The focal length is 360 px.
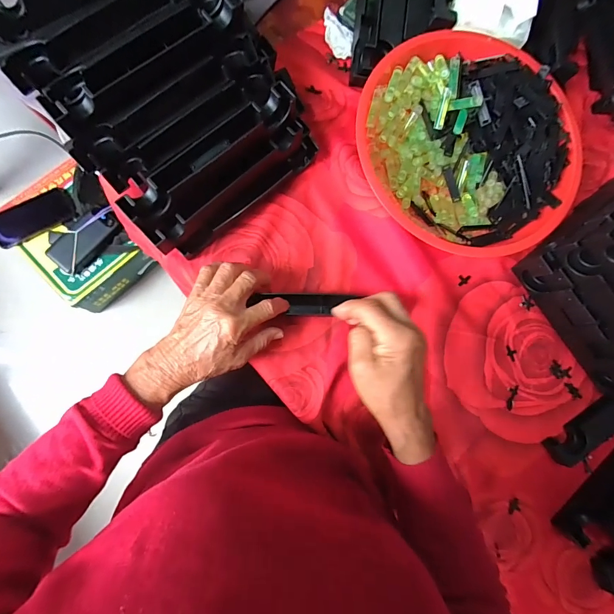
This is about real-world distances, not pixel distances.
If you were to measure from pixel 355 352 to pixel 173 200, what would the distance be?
220 mm

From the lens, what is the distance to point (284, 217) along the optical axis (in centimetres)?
42.3

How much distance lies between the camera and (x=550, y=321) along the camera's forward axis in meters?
0.446

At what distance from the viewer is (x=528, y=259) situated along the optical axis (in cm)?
43.0

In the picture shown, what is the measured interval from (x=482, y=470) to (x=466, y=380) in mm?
117

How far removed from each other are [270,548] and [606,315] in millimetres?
408

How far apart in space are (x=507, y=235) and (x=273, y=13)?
0.403 m

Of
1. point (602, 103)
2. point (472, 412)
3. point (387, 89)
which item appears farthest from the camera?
point (602, 103)

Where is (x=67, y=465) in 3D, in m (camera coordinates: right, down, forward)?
(-0.192, 0.126, 0.285)

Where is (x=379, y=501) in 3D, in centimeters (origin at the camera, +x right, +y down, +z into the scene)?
(7.3, 19.5, 35.6)

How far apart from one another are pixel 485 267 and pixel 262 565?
0.397 meters

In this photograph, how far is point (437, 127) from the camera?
40.2cm

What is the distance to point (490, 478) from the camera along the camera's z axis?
42.9 centimetres

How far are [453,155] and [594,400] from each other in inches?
13.84

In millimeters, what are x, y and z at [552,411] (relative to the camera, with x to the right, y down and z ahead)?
(301, 129, 438)

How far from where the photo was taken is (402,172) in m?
0.413

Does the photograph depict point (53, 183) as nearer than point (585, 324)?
No

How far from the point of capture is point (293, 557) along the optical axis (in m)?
0.211

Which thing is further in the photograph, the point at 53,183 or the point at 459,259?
the point at 53,183

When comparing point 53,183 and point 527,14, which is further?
point 53,183

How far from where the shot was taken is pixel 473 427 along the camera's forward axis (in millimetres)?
431

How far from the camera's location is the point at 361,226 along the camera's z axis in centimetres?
42.7

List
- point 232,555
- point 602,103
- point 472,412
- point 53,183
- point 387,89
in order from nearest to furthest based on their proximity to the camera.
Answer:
point 232,555 → point 387,89 → point 472,412 → point 602,103 → point 53,183
